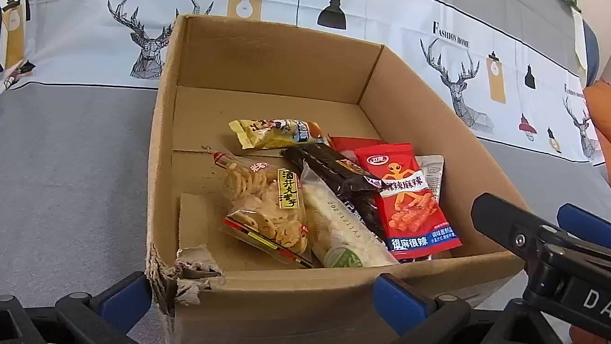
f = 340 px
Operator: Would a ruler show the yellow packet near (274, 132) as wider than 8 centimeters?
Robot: no
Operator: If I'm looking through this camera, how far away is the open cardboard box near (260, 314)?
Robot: 14.8 centimeters
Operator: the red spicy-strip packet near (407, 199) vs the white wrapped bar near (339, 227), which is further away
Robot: the red spicy-strip packet
